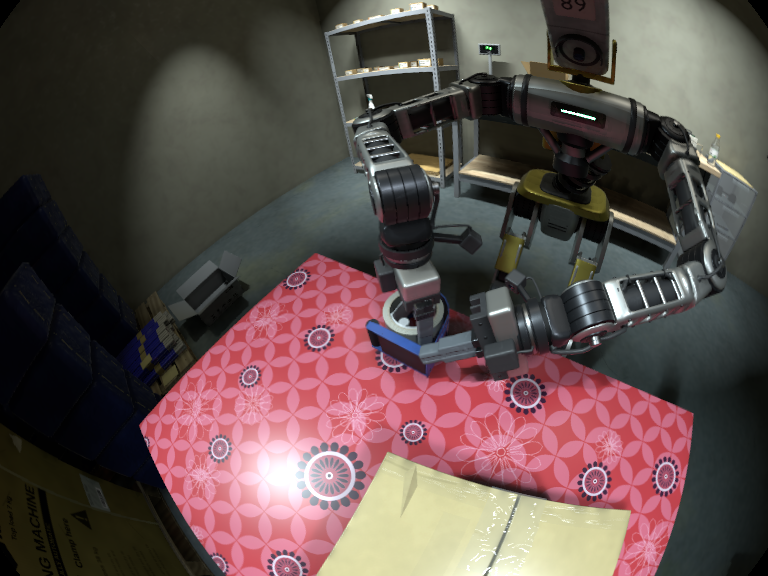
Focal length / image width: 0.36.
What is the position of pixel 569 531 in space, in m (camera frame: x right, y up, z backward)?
(0.141, -0.185, -0.120)

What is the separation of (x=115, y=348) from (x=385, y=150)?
205.7cm

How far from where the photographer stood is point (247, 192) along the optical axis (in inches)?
97.45

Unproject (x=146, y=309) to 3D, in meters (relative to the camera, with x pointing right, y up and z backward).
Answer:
(-1.828, -0.165, -1.603)

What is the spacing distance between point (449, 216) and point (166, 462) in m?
2.127

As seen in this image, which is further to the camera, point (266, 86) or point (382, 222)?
point (266, 86)

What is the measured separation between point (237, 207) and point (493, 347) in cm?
281.4

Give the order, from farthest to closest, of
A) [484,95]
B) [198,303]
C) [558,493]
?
[198,303] > [484,95] > [558,493]

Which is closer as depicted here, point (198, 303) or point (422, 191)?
point (422, 191)

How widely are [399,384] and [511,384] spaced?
0.173 meters

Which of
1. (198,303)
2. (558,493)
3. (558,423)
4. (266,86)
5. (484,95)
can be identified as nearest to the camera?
(558,493)

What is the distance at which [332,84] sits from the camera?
2685 mm

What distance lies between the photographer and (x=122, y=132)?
123.9cm

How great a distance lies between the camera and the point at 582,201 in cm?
61.0

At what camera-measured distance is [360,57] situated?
2250mm

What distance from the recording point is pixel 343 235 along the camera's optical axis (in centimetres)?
206.2

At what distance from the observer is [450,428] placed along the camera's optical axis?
1.144 ft

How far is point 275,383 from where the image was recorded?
0.435 meters

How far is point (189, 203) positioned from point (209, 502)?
2.522 metres

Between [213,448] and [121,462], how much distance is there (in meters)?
0.979

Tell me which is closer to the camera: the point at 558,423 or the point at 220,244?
the point at 558,423

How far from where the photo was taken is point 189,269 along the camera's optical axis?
2.132 meters

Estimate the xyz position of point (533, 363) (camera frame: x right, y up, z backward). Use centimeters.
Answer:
(23.9, -12.1, -39.3)
